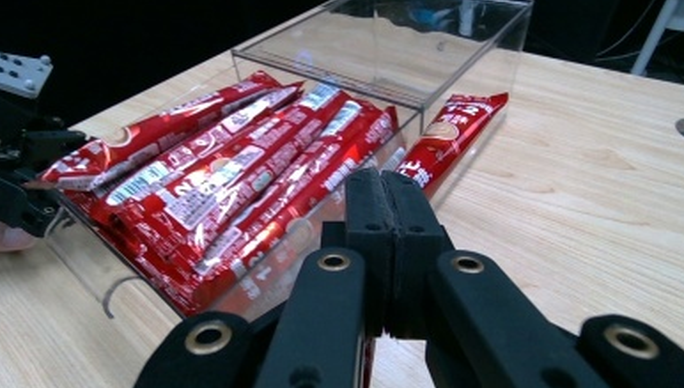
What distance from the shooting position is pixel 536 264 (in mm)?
253

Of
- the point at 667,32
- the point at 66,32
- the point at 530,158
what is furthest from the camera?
the point at 667,32

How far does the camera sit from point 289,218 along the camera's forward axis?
16.7cm

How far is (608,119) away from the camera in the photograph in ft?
1.19

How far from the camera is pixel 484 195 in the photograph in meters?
0.30

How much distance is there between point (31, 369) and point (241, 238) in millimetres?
178

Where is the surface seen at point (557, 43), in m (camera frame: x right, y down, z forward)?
(0.837, -0.586, 1.469)

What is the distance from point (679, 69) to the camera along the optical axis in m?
1.58

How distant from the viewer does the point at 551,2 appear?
4.643 feet

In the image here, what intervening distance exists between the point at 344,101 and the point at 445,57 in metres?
0.19

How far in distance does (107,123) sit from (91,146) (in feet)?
0.88

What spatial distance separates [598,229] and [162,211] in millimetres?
280

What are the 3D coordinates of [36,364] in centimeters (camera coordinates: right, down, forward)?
(-18.2, 10.1, 23.2)

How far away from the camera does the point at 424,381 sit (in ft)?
0.68

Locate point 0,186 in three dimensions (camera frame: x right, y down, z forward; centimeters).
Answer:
(-21.2, -0.4, 24.1)

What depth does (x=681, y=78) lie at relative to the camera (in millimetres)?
1544

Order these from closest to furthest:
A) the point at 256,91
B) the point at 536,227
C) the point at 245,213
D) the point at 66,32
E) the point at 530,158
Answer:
the point at 245,213
the point at 256,91
the point at 536,227
the point at 530,158
the point at 66,32

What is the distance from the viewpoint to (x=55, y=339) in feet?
0.80

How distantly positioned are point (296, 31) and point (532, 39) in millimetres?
1554

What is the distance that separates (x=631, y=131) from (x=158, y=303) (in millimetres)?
417

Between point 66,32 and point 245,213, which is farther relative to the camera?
point 66,32

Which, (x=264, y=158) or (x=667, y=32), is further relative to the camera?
(x=667, y=32)

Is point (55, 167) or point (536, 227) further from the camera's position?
point (536, 227)
